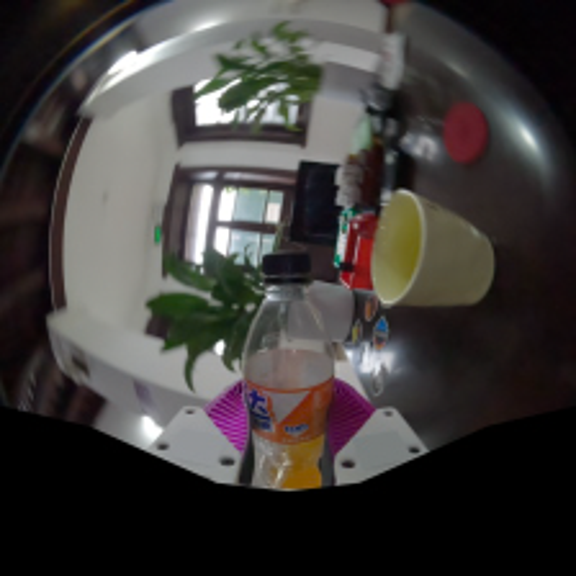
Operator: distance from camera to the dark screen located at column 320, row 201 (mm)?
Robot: About 961 millimetres
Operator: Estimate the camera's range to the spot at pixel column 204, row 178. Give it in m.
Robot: About 3.436 metres
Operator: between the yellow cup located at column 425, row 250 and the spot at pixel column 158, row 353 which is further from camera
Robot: The spot at pixel column 158, row 353
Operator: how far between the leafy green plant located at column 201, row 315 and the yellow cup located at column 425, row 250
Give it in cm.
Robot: About 43.4 centimetres
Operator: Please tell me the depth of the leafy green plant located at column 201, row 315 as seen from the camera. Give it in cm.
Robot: About 44.9 centimetres
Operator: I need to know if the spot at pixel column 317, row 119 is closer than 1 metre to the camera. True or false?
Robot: False
